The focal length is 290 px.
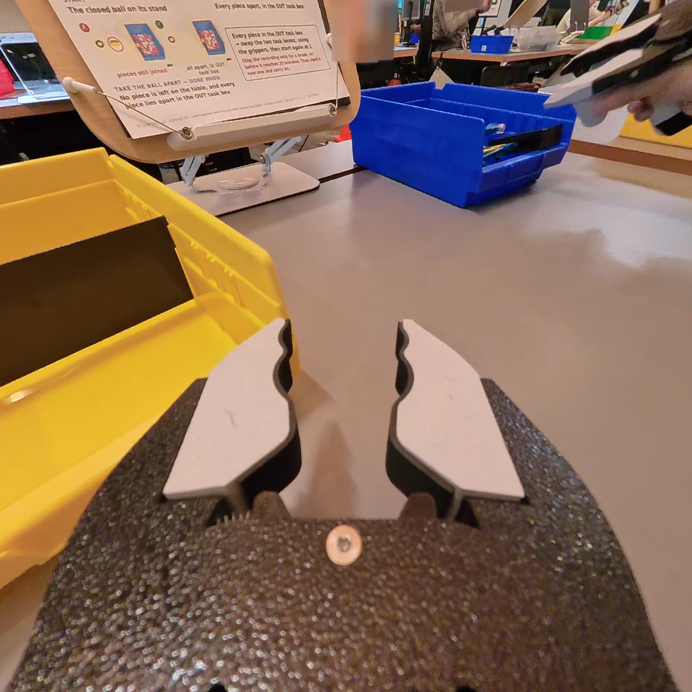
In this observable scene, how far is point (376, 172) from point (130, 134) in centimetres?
37.6

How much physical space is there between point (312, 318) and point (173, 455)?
20.2cm

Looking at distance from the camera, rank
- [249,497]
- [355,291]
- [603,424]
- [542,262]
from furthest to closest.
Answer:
[542,262]
[355,291]
[603,424]
[249,497]

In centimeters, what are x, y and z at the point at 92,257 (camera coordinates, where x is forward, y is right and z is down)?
(20.2, -17.6, -6.1)

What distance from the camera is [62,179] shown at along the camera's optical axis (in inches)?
10.29

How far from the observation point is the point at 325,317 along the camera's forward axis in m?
0.264

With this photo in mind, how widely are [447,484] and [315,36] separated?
52.2cm

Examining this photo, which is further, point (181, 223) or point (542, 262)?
point (542, 262)

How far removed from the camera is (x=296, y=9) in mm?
348

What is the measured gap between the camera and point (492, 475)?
64 millimetres

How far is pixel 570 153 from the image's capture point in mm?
569

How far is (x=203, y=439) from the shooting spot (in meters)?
0.072

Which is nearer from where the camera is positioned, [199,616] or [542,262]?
[199,616]

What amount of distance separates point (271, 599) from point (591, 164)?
761 mm

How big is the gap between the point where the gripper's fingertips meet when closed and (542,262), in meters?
0.287

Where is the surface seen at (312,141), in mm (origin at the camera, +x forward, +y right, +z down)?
(3277, -380, -2309)

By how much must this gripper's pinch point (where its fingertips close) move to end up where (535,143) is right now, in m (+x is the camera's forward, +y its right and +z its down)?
(0.278, 0.275, -0.283)

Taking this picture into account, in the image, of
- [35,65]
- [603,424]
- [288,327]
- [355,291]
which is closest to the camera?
[288,327]

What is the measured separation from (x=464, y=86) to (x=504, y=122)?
10.5 cm

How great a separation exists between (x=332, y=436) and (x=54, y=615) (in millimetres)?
147

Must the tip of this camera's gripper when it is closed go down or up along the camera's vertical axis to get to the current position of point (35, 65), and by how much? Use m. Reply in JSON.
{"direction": "up", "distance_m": 1.112}

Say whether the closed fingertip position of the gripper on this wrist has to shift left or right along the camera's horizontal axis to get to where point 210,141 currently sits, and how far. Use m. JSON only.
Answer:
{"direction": "left", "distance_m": 0.147}

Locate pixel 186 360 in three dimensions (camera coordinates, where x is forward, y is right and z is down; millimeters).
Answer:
(227, -125, 12)

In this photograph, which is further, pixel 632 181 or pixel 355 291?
pixel 632 181

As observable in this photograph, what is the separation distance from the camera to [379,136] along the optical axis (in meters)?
0.474

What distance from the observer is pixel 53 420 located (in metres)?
0.194

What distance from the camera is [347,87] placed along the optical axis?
0.404 meters
